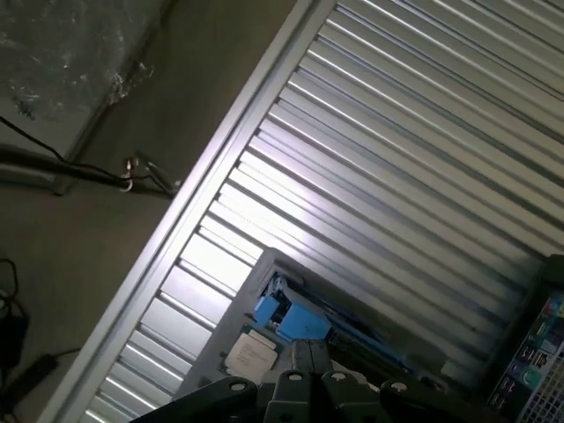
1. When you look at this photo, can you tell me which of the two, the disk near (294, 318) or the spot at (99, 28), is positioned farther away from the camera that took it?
The spot at (99, 28).
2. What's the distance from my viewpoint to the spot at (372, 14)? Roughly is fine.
371 mm.
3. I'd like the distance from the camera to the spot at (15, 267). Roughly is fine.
1196 mm.
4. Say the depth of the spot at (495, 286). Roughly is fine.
350 mm.
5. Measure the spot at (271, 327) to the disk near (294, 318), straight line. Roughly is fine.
16 mm.
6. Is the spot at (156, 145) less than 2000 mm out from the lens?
Yes.
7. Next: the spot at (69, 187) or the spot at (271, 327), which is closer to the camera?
The spot at (271, 327).
